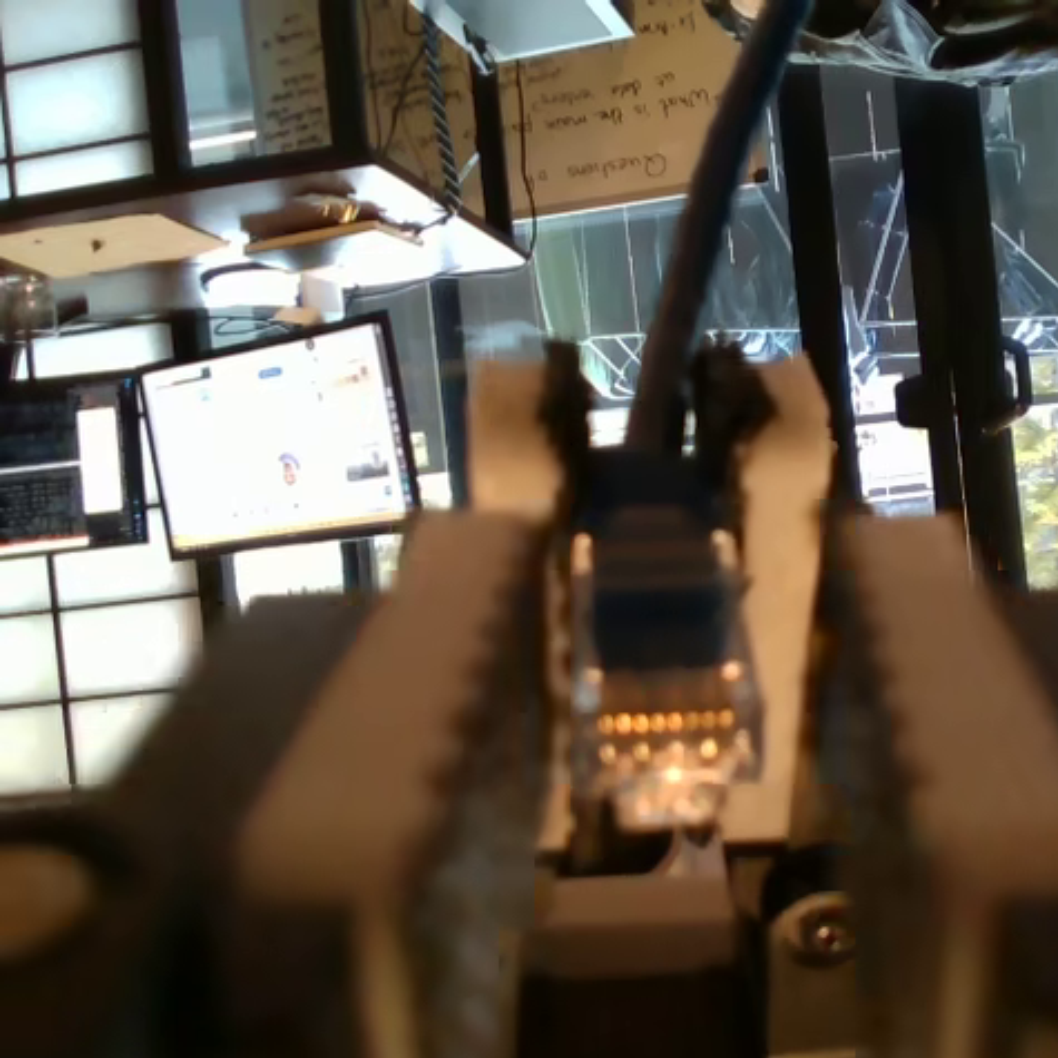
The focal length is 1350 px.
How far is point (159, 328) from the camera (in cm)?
221.7
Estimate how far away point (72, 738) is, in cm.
237.9
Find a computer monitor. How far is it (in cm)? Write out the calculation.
Position in the image: (279, 435)
Edges: (263, 341), (298, 543)
Span in the image = sqrt((298 - 263)**2 + (543 - 341)**2) = 205 px
Actual span ~ 29.7 cm
Distance from the camera = focal length * actual span / span in the image = 1350 * 29.7 / 205 = 195.6 cm
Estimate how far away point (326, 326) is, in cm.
193.5
